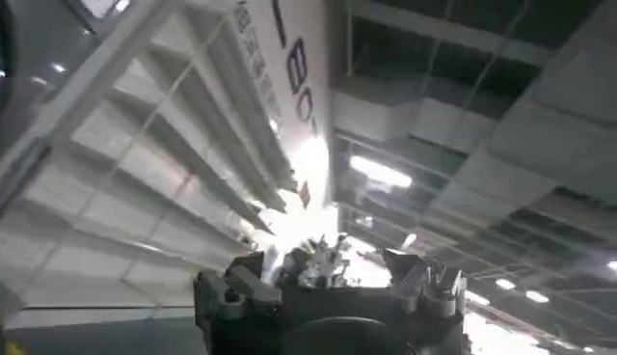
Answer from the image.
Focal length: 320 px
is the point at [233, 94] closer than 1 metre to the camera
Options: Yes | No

No

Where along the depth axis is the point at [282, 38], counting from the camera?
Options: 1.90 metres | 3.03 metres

3.03 metres

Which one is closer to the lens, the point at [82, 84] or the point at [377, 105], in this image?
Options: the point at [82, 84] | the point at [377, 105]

the point at [82, 84]

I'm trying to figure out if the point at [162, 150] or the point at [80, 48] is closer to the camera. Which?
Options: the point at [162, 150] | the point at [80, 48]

the point at [80, 48]

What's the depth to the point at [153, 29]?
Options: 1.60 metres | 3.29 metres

1.60 metres

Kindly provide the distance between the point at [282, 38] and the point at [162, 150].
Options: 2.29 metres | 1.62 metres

1.62 metres

